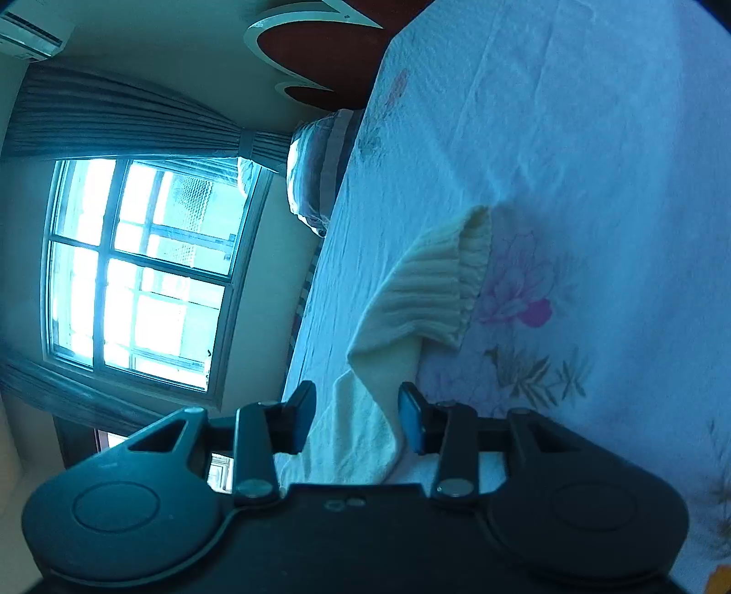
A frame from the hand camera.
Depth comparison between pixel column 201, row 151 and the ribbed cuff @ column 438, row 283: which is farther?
pixel column 201, row 151
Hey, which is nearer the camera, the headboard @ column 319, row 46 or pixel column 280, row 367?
headboard @ column 319, row 46
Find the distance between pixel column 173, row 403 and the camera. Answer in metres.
2.036
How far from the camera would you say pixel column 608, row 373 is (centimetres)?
8.0
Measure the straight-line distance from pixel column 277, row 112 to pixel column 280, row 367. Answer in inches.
60.5
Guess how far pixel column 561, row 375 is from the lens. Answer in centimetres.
10.0
